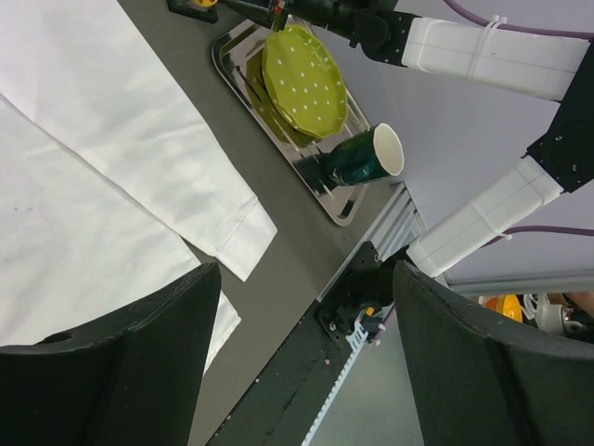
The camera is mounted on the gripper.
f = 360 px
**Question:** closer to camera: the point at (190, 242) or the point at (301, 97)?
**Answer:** the point at (190, 242)

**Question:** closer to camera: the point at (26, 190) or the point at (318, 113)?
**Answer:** the point at (26, 190)

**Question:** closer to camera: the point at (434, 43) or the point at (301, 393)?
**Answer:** the point at (434, 43)

